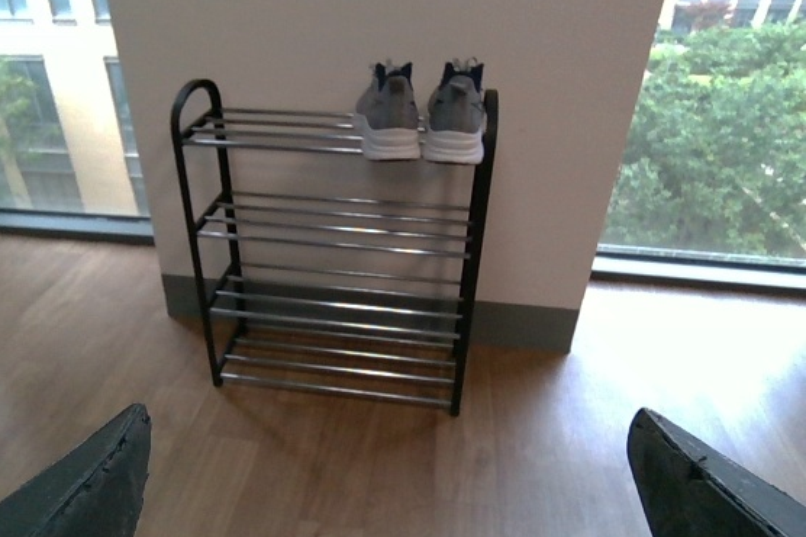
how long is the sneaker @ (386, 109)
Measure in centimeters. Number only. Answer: 13.9
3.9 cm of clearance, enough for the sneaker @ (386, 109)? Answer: No
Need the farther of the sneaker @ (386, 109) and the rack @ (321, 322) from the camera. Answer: rack
